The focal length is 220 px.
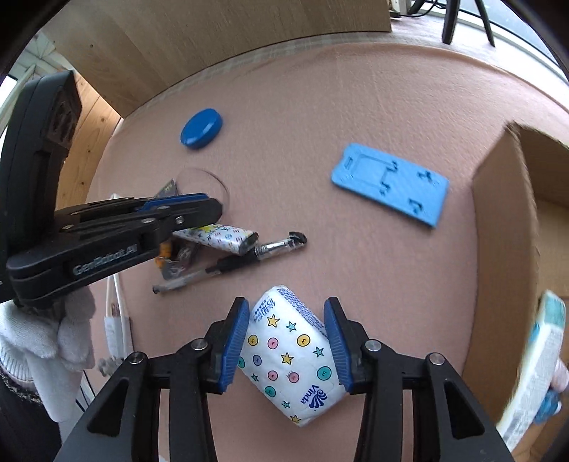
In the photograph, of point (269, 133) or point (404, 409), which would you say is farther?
point (269, 133)

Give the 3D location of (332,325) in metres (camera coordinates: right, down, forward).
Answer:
(0.022, 0.038, 0.094)

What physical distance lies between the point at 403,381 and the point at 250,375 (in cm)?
8.9

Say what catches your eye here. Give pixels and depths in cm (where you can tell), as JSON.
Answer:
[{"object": "tissue pack", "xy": [290, 355], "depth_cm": 10.6}, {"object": "cardboard box", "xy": [498, 249]}]

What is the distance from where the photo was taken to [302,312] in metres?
0.114

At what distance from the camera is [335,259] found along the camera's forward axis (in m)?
0.132

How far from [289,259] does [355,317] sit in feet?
0.184

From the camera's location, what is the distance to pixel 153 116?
0.901 feet

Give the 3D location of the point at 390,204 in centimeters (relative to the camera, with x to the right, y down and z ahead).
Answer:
(6.4, -2.3, 12.0)

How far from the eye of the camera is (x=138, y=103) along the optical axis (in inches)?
12.18

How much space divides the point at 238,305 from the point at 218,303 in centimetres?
5.6

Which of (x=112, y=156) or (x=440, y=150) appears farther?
(x=112, y=156)

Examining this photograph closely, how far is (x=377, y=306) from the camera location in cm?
11.7

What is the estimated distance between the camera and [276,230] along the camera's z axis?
150mm

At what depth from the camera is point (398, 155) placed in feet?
0.426

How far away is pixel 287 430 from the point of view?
11.5cm

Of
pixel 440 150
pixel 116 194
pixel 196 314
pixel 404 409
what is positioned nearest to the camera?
pixel 404 409

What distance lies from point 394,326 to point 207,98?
1.007 feet
